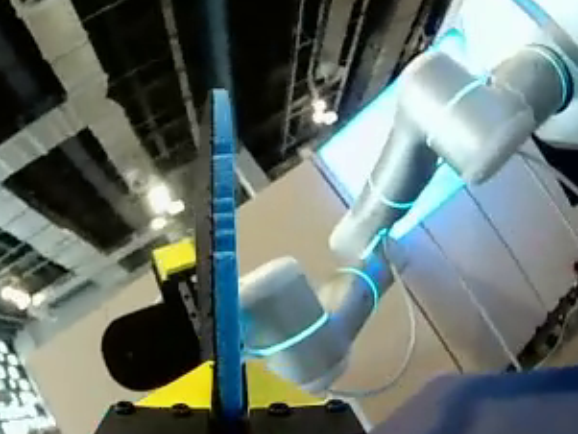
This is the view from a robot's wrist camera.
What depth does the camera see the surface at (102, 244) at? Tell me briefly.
The z-distance from the camera to the surface at (102, 244) is 825.2 centimetres.

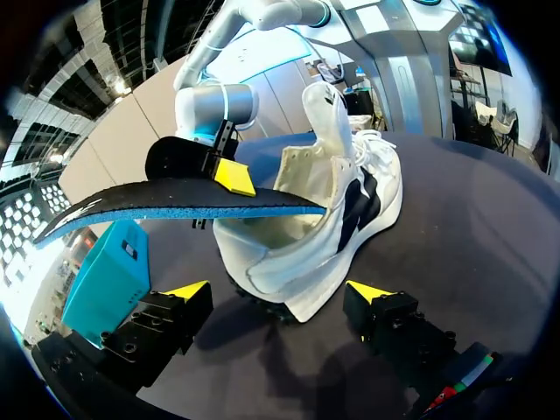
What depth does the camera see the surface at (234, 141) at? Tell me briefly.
The z-distance from the camera to the surface at (234, 141) is 20.4 centimetres.

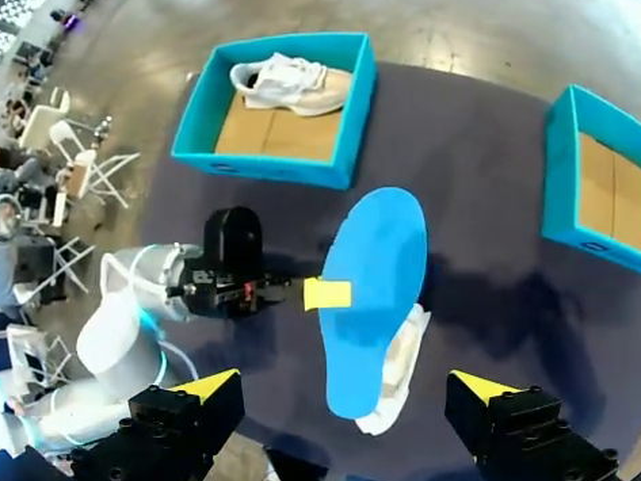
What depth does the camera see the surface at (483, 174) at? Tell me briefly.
The z-distance from the camera to the surface at (483, 174) is 49.6 centimetres.

